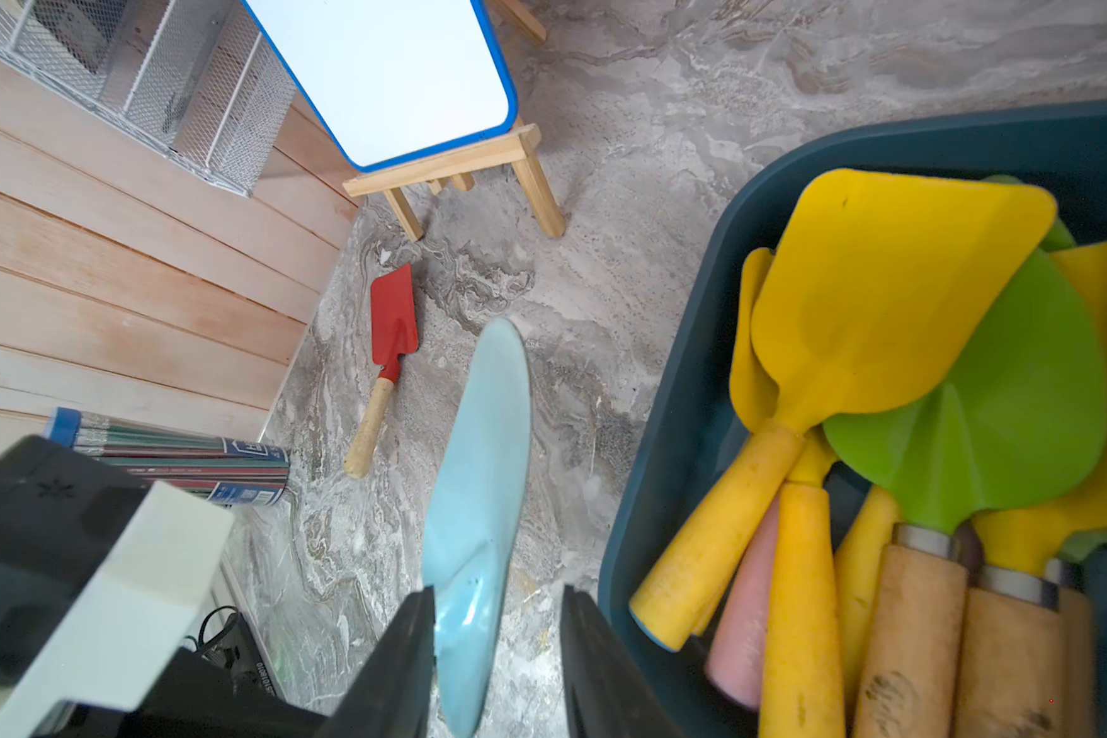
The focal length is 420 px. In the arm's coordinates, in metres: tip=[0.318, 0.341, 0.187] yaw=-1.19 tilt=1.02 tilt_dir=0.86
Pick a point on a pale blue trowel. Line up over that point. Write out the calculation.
Pale blue trowel: pixel (464, 662)
Where the gripper would land: (661, 590)
Offset right in the image ≈ -0.028 m
Offset up in the image ≈ -0.014 m
Image right, in the arm's axes = (cos(yaw), sin(yaw)) = (cos(-1.19), sin(-1.19)) = (0.372, -0.928)
Image up, in the arm's axes = (-sin(yaw), cos(yaw)) = (0.928, 0.372)
Move = offset right * image right + offset up * image up = -0.028 * (0.372, -0.928) + (-0.014) * (0.928, 0.372) = (-0.023, 0.021) m
New position = tip + move = (0.318, 0.341) + (-0.023, 0.021) = (0.295, 0.362) m
Distance to move = sqrt((-0.023)^2 + 0.021^2) = 0.031 m
Lined up to begin with (within 0.02 m)? 0.031 >= 0.02, so no
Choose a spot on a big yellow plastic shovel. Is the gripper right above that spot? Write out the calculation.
Big yellow plastic shovel: pixel (900, 253)
Where the gripper would land: (661, 590)
Offset right in the image ≈ 0.106 m
Offset up in the image ≈ 0.113 m
Image right, in the arm's axes = (cos(yaw), sin(yaw)) = (cos(-1.19), sin(-1.19)) = (0.372, -0.928)
Image up, in the arm's axes = (-sin(yaw), cos(yaw)) = (0.928, 0.372)
Move = offset right * image right + offset up * image up = 0.106 * (0.372, -0.928) + 0.113 * (0.928, 0.372) = (0.144, -0.056) m
New position = tip + move = (0.318, 0.341) + (0.144, -0.056) = (0.462, 0.285) m
Distance to move = sqrt(0.144^2 + (-0.056)^2) = 0.155 m
Lined up (within 0.02 m)? 0.155 >= 0.02, so no
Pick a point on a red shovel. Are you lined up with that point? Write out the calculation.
Red shovel: pixel (393, 308)
Where the gripper would land: (661, 590)
Offset right in the image ≈ -0.251 m
Offset up in the image ≈ 0.233 m
Image right, in the arm's axes = (cos(yaw), sin(yaw)) = (cos(-1.19), sin(-1.19)) = (0.372, -0.928)
Image up, in the arm's axes = (-sin(yaw), cos(yaw)) = (0.928, 0.372)
Move = offset right * image right + offset up * image up = -0.251 * (0.372, -0.928) + 0.233 * (0.928, 0.372) = (0.123, 0.320) m
New position = tip + move = (0.318, 0.341) + (0.123, 0.320) = (0.441, 0.661) m
Distance to move = sqrt(0.123^2 + 0.320^2) = 0.343 m
Lined up (within 0.02 m)? 0.343 >= 0.02, so no
